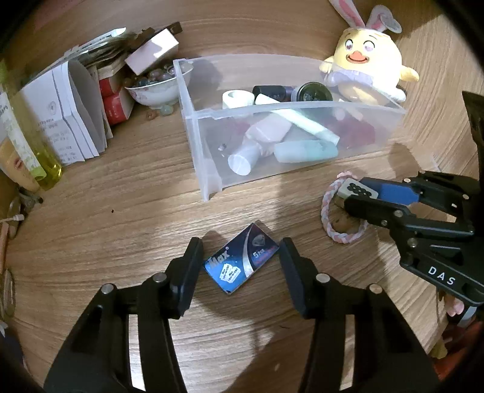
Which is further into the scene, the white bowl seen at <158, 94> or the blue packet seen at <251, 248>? The white bowl
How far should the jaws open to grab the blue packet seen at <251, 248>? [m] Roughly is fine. 0.03 m
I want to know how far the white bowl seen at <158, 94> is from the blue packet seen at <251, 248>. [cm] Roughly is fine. 22 cm
